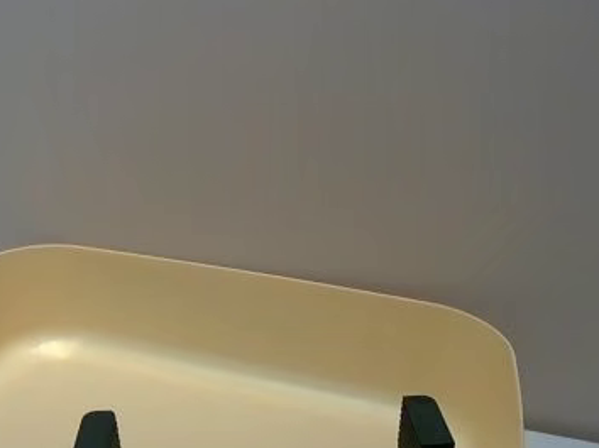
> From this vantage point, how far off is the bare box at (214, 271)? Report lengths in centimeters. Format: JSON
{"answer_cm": 45.6}
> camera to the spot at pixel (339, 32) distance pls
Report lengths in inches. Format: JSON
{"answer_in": 15.9}
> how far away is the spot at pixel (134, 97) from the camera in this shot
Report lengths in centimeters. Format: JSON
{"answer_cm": 44.2}
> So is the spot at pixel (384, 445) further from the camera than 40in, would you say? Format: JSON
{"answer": false}
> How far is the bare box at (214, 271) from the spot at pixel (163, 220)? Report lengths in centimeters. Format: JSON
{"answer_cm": 5.3}
